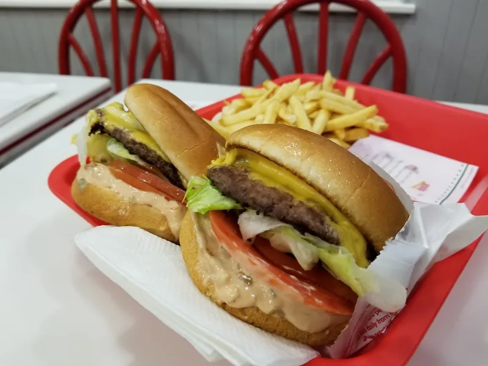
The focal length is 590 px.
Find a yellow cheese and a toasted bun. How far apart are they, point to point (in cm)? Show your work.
Yellow cheese: pixel (300, 194), depth: about 31.1 cm
Toasted bun: pixel (330, 175), depth: about 30.6 cm
Gap in the image plane: about 1.8 cm
Depth gap = 31.1 - 30.6 = 0.5 cm
Distance = sqrt(gap in the image plane^2 + depth gap^2) = sqrt(1.8^2 + 0.5^2) = 1.9 cm
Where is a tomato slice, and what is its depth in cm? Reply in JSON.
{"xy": [274, 272], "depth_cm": 30.8}
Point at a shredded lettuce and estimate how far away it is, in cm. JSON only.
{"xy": [328, 259], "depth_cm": 29.4}
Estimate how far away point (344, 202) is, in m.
0.303
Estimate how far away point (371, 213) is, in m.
0.306
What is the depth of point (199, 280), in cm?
33.0
